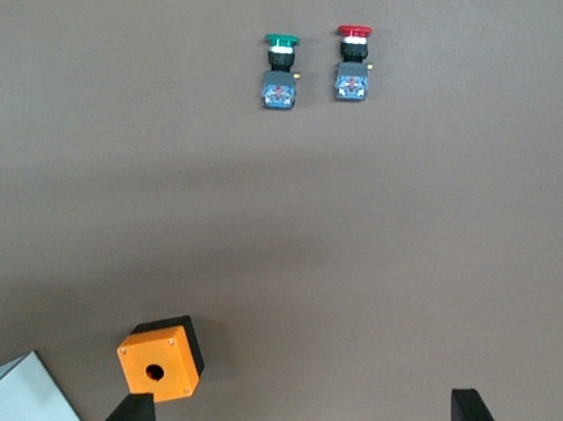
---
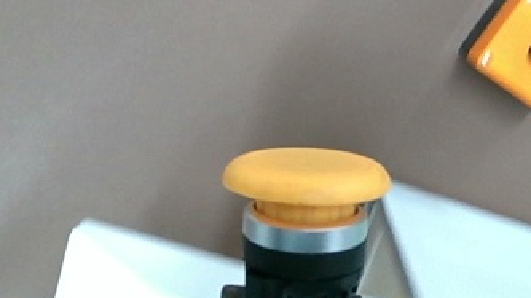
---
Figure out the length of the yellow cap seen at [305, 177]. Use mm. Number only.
37
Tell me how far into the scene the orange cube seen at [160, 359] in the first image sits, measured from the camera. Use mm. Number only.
587
